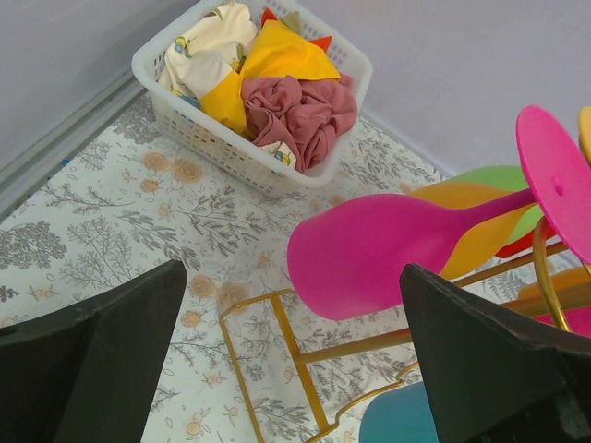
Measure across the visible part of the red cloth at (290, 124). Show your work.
Actual size ≈ 14.4 cm
Opposite edges: (251, 126), (355, 121)
Size in the image = √((355 - 251)² + (126 - 121)²) = 104 px
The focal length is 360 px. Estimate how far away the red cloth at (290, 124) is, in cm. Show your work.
Depth = focal length × actual size / size in the image = 360 × 14.4 / 104 = 49.8 cm
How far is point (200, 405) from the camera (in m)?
0.358
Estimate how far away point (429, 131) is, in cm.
73.7
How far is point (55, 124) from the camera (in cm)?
43.7
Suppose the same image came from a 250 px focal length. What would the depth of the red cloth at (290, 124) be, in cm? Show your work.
Depth = focal length × actual size / size in the image = 250 × 14.4 / 104 = 34.6 cm
